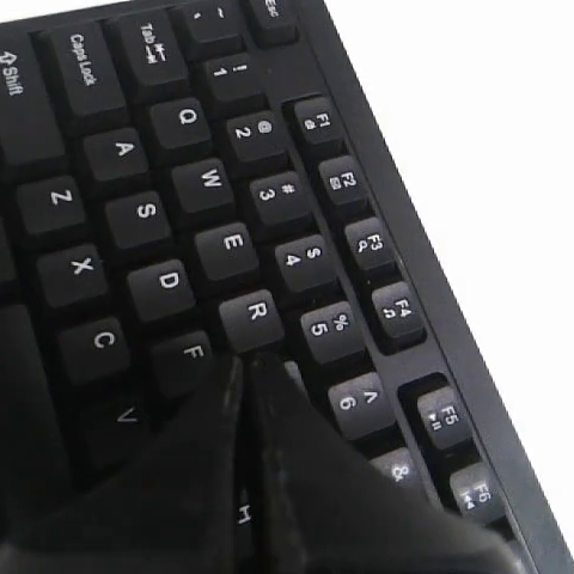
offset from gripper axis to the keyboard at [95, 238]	37 millimeters to the left / 27 millimeters up
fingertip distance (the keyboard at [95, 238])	61 millimeters
